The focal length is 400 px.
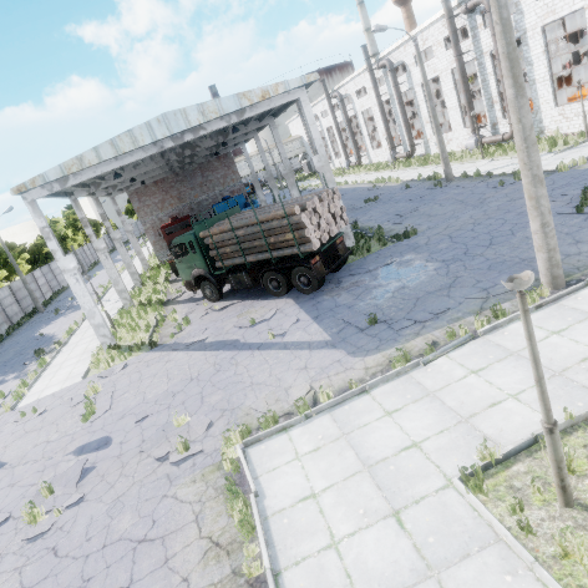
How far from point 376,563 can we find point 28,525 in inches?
314

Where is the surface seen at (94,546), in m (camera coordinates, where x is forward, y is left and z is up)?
(7.64, 3.88, -4.84)

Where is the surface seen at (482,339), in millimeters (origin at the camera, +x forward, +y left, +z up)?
(9609, -4306, -1016)

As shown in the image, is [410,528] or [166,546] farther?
[166,546]

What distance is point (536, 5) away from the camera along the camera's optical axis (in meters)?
25.5

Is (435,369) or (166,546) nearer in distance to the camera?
(166,546)

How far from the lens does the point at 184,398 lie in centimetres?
1184

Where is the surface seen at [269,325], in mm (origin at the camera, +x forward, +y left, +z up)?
(14719, 940, -1133)

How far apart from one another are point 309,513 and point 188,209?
34.7 m

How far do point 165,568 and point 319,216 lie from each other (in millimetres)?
12007

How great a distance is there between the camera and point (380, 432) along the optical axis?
26.1 ft

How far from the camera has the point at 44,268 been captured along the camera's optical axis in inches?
1835

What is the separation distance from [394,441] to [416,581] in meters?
2.46

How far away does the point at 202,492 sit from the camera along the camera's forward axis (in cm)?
802

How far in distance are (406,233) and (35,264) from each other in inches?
2475

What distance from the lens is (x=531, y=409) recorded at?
724 centimetres

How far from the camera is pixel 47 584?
281 inches

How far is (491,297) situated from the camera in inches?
442

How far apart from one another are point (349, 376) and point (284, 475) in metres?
3.08

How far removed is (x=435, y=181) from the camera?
28418 mm

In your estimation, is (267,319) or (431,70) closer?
(267,319)

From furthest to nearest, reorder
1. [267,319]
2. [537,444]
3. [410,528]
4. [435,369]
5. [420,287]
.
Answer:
[267,319], [420,287], [435,369], [537,444], [410,528]

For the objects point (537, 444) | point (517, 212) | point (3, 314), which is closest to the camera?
point (537, 444)
